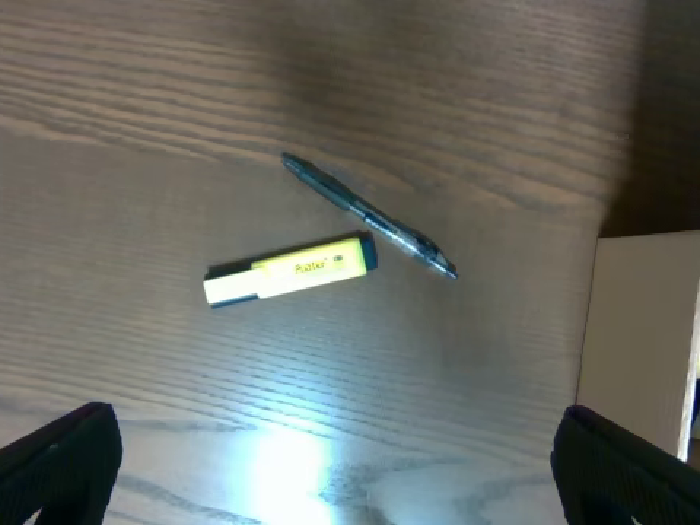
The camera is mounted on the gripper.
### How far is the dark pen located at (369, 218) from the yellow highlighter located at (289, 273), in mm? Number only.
66

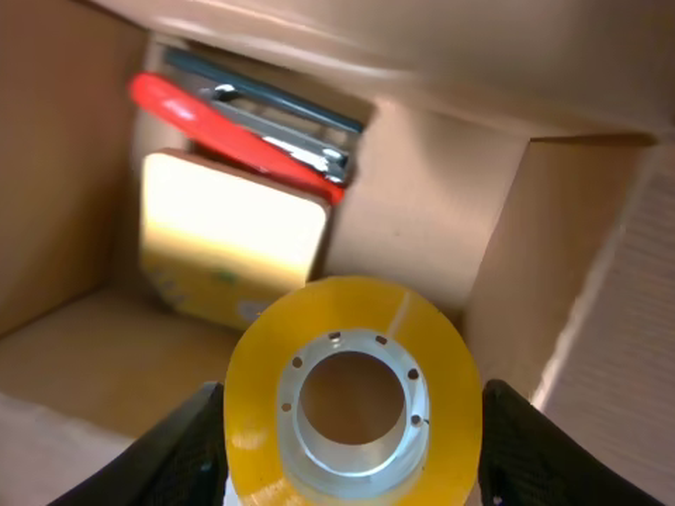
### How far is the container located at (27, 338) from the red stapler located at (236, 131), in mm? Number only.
120

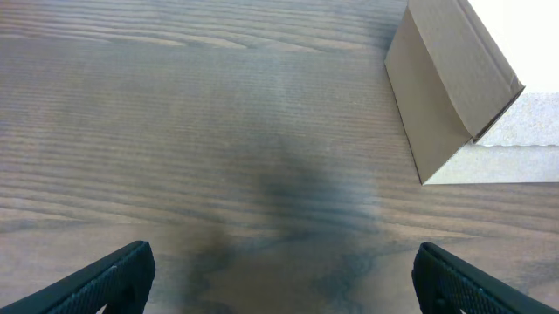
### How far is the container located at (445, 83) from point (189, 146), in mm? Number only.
184

